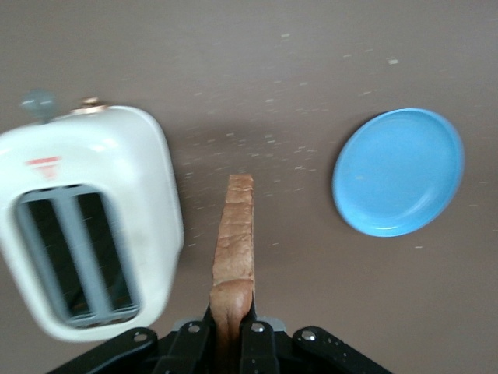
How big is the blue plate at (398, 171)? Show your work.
Actual size: about 20.0 cm
Edges: (348, 222), (448, 122)
Apparent size = sqrt((448 - 348)^2 + (222 - 122)^2) = 141 px
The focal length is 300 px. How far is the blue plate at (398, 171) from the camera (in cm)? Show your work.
Depth = focal length * actual size / apparent size = 300 * 20.0 / 141 = 42.6 cm
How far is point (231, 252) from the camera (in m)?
0.149
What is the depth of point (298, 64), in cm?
39.7
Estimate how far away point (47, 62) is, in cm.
35.9
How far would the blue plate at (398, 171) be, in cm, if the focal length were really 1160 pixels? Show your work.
Depth = focal length * actual size / apparent size = 1160 * 20.0 / 141 = 164.5 cm
